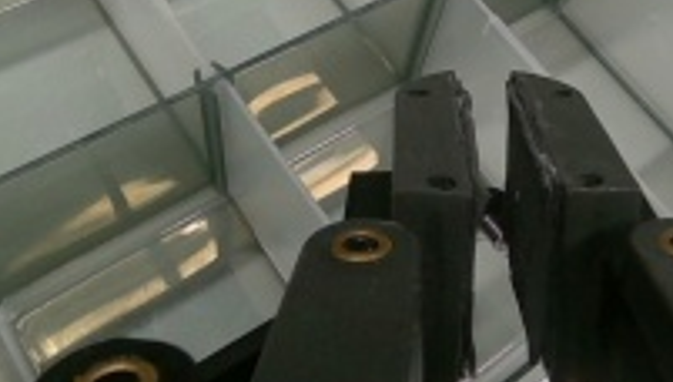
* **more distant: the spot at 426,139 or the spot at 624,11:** the spot at 624,11
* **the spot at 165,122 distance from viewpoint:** 0.118 meters
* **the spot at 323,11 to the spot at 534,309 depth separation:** 0.088 meters
